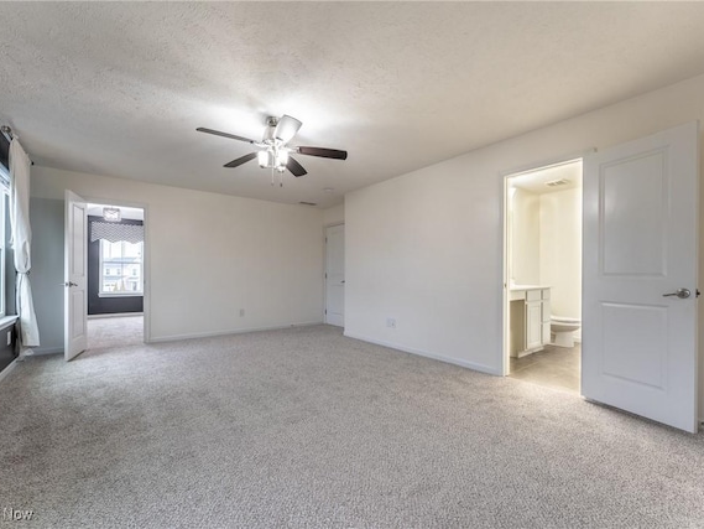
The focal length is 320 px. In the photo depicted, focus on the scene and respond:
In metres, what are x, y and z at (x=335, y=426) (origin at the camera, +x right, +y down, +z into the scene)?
(-0.11, 1.11, 2.22)

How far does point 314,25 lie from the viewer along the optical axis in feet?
5.74

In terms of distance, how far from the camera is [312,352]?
427 cm

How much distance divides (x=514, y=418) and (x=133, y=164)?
4.90 meters

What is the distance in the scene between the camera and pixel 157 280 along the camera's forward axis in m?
5.03

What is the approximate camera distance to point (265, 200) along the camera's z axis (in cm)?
599

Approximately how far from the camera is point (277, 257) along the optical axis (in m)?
6.20

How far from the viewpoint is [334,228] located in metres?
6.56

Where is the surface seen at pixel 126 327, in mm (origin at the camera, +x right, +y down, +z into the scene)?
(-4477, 1256, 6546)

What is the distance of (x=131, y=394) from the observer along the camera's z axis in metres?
2.86

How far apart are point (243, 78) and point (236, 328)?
4432 millimetres

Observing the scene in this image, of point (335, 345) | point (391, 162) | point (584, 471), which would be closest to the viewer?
point (584, 471)

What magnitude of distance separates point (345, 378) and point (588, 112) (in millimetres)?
3212

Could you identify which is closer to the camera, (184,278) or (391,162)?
(391,162)

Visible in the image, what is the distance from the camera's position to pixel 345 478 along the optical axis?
1666 millimetres

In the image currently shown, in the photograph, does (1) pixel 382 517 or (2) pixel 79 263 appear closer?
(1) pixel 382 517

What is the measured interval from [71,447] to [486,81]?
11.7 feet

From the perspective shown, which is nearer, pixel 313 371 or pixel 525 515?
pixel 525 515

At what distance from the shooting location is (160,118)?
2833mm

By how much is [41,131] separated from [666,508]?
5.29 meters

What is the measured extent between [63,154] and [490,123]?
4641 millimetres

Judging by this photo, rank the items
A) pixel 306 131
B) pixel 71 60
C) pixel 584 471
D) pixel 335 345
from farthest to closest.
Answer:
1. pixel 335 345
2. pixel 306 131
3. pixel 71 60
4. pixel 584 471

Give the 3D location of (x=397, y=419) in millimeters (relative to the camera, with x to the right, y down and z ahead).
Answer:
(333, 1115, 2318)
